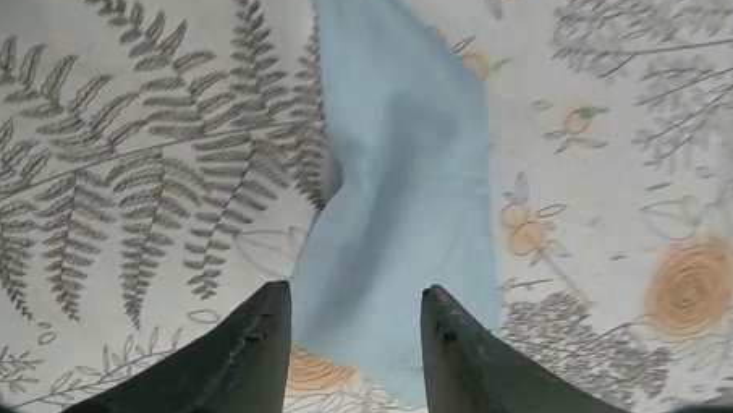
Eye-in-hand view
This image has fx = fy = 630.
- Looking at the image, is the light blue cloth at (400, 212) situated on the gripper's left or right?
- Right, as far as I can tell.
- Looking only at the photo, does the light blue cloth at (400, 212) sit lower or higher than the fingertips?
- The light blue cloth at (400, 212) is higher in the photo.
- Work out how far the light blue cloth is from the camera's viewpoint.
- Roughly 20.2 cm from the viewpoint.
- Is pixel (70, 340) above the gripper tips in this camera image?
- No.
